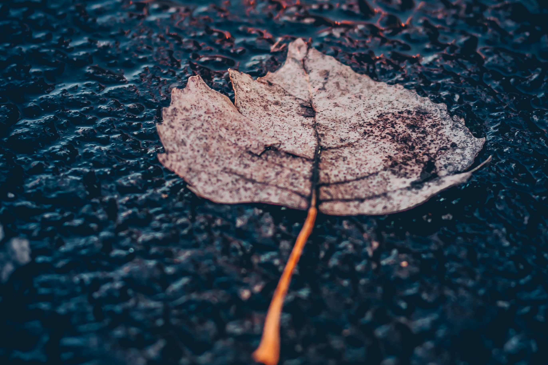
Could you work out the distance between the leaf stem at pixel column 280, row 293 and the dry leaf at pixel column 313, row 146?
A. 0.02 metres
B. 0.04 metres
B
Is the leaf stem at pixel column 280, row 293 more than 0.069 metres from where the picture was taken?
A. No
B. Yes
B
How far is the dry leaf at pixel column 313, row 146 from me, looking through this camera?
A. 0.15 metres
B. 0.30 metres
A
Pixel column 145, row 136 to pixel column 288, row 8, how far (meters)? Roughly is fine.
0.06 metres
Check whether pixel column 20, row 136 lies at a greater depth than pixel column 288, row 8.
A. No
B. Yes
A
